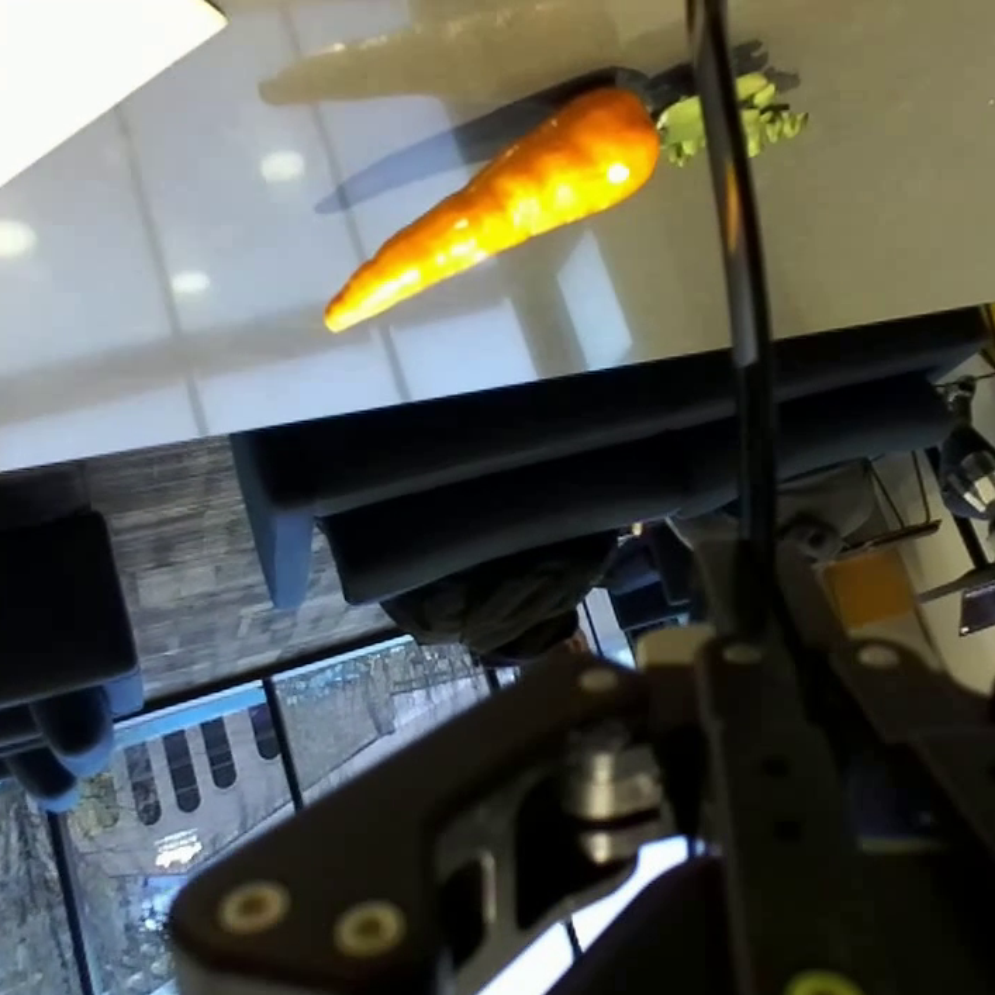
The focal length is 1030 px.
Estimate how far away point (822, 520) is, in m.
2.437
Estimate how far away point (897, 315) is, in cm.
78.3
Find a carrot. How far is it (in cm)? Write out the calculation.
Location: (579, 163)
Edge pixels: (385, 310), (648, 112)
Size in pixels = sqrt((648 - 385)^2 + (310 - 112)^2) = 329 px
True size: about 11.9 cm
Distance from the camera = focal length * true size / size in pixels = 1030 * 11.9 / 329 = 37.3 cm
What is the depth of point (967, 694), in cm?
12.1
